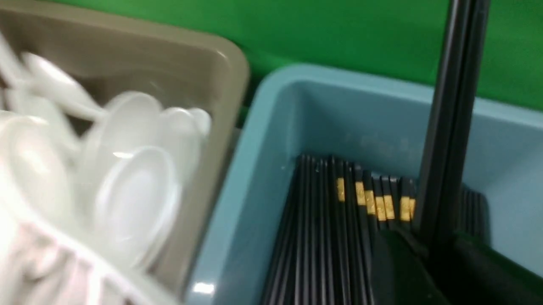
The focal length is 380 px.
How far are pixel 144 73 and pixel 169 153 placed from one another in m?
0.10

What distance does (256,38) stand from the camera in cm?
29.1

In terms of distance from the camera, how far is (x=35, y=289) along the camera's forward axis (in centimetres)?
20.8

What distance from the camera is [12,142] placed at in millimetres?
229

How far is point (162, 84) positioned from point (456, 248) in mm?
274

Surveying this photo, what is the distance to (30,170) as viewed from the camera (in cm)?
22.7

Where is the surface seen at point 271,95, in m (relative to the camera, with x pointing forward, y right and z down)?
(0.268, -0.006, -0.045)

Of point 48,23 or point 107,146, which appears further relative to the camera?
point 48,23

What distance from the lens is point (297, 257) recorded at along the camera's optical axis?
0.950 ft

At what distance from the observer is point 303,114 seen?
303mm

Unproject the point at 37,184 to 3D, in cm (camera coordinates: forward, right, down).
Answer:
(22.5, -14.1, 1.5)

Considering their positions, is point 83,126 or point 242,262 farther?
point 83,126

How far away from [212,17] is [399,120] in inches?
6.25

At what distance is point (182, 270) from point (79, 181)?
0.09 metres

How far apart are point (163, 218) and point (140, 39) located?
144mm

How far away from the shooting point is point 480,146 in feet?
0.95

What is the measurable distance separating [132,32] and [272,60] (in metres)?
0.11

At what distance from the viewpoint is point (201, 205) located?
0.752 feet

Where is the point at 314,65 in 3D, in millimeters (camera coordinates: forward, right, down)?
(281, 25, -69)

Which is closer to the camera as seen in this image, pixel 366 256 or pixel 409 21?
pixel 409 21

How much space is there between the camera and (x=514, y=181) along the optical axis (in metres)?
0.29
